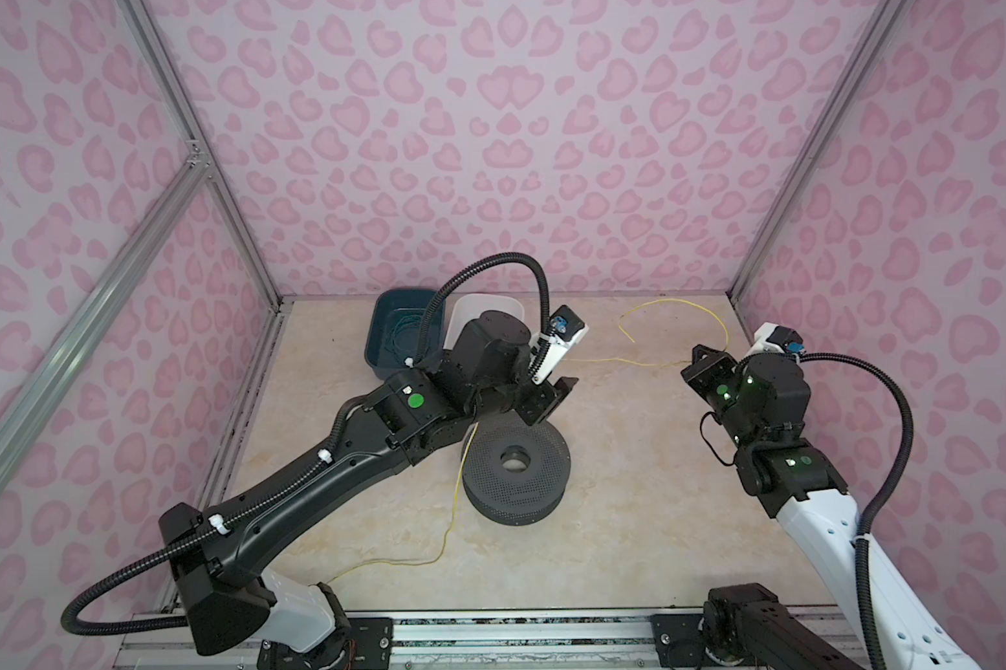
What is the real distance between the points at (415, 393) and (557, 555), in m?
0.528
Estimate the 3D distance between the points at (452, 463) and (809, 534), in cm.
59.6
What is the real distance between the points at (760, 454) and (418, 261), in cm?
85.0
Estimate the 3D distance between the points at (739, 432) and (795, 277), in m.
0.635
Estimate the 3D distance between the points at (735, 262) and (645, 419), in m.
0.498
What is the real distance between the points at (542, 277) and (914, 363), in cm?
70.5
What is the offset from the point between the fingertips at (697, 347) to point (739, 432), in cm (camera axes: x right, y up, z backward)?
-2.4, -10.2, 16.8
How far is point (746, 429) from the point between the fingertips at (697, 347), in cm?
20.1
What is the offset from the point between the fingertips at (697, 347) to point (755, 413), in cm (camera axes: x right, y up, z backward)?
-1.8, -7.4, 19.2
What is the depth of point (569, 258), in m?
1.181
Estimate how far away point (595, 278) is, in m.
1.236
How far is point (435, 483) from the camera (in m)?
0.918
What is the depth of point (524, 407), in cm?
59.5
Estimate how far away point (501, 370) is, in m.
0.489
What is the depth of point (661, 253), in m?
1.174
